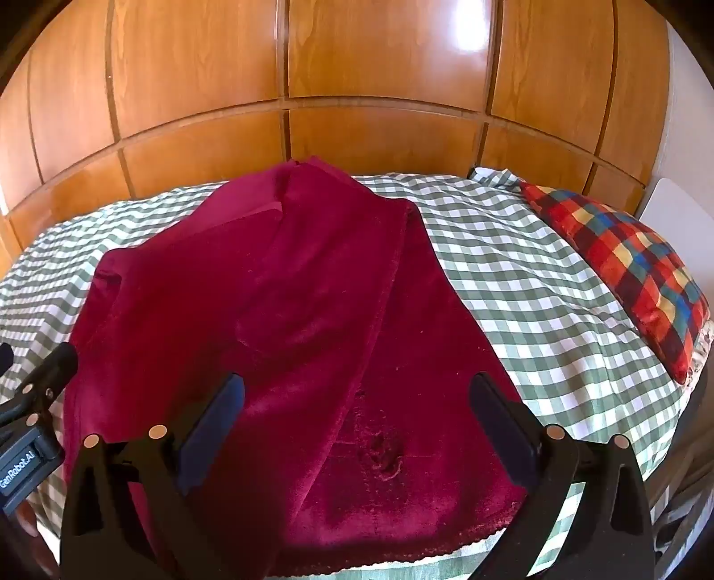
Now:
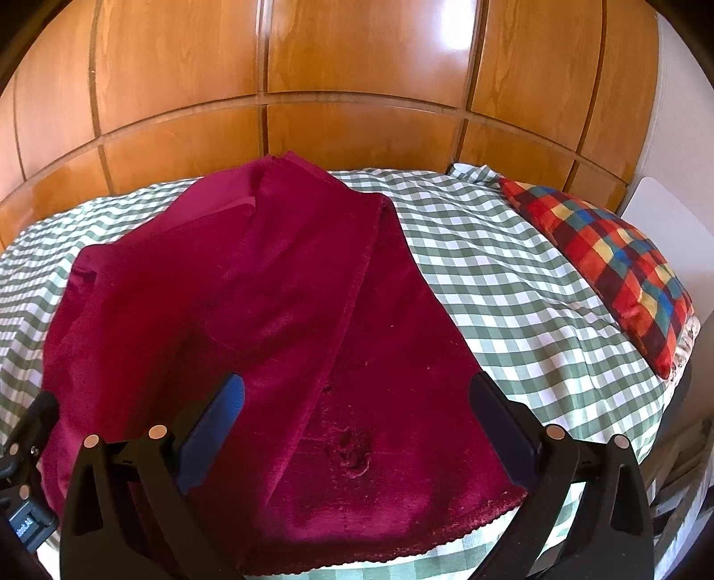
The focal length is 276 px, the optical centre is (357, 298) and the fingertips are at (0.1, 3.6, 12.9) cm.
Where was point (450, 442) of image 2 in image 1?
[477, 445]
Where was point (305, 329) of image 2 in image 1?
[336, 334]
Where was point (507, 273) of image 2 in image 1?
[530, 279]
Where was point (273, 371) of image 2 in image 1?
[306, 376]
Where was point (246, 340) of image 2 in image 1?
[279, 346]
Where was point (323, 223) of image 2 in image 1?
[350, 229]
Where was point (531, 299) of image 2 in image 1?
[554, 304]
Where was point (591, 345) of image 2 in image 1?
[612, 350]
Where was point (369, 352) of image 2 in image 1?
[399, 357]
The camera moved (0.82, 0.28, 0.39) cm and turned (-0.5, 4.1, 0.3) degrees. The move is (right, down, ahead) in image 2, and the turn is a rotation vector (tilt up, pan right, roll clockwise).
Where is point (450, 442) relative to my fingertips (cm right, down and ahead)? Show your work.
Same point in image 1: (477, 445)
Lens distortion: too large to triangulate
Depth by eye ≈ 13.9 cm
Right of the camera ≈ 5.4 cm
Down from the camera ≈ 8.4 cm
Offset = (right, down, depth) − fingertips = (5.4, 8.4, 13.9) − (0.1, 3.6, 12.9) = (5.3, 4.8, 1.0) cm
Between the fingers? no
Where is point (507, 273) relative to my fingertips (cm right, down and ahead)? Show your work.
Same point in image 1: (530, 279)
Lens distortion: too large to triangulate
Depth by eye ≈ 28.0 cm
Right of the camera ≈ 17.0 cm
Down from the camera ≈ -2.9 cm
Offset = (right, down, depth) − fingertips = (17.0, -2.9, 28.0) − (0.1, 3.6, 12.9) = (16.9, -6.5, 15.1) cm
Between the fingers? no
